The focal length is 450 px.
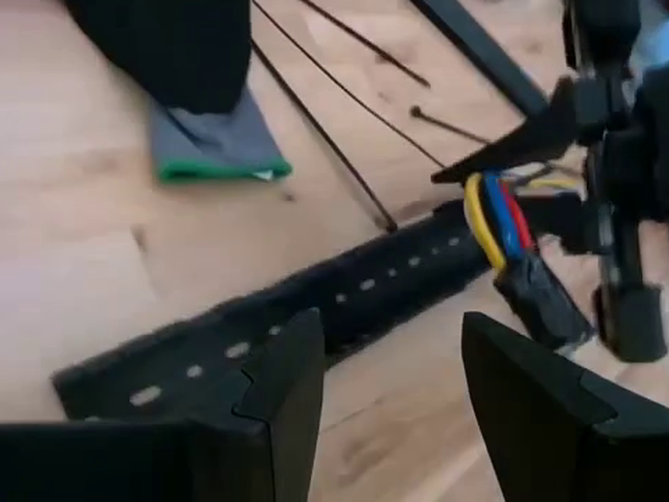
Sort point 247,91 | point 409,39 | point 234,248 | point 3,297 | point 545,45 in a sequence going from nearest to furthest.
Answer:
point 3,297, point 234,248, point 247,91, point 409,39, point 545,45

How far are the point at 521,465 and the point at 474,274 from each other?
1.006 ft

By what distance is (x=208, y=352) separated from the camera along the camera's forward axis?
9.51 inches

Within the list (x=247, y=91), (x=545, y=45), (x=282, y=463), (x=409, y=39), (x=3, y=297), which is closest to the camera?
(x=282, y=463)

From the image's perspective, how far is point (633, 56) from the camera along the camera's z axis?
0.204 m

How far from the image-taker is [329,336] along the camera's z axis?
282 millimetres

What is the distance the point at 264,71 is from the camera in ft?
1.022

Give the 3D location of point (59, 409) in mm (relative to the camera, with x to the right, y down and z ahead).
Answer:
(-121, 69, 201)

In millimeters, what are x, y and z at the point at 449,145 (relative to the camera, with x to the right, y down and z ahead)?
(103, -94, 401)

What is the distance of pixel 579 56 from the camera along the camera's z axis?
21.2cm

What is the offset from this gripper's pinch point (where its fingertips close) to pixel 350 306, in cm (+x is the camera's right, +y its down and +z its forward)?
(-0.5, 1.6, 18.9)

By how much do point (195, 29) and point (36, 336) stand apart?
0.189 meters

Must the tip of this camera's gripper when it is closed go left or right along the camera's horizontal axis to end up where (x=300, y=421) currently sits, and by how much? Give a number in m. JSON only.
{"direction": "left", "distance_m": 0.021}

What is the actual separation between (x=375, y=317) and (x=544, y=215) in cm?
12.7

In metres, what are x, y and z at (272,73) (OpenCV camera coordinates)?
(-0.043, -0.123, 0.315)

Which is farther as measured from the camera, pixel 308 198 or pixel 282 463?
pixel 308 198

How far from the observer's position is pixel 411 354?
316 millimetres

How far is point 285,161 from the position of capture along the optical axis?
0.286 meters

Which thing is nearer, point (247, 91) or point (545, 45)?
point (247, 91)

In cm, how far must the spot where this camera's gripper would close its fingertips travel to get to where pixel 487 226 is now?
9.2

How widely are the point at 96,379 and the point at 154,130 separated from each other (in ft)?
0.428

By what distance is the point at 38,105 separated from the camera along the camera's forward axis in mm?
230

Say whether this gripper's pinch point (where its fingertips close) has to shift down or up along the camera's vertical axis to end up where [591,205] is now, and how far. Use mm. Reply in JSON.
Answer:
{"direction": "up", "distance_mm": 43}

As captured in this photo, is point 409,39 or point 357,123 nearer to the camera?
point 357,123

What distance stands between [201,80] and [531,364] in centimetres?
25.3

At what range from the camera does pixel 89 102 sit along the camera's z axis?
244 mm

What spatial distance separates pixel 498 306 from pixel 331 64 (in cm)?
24.0
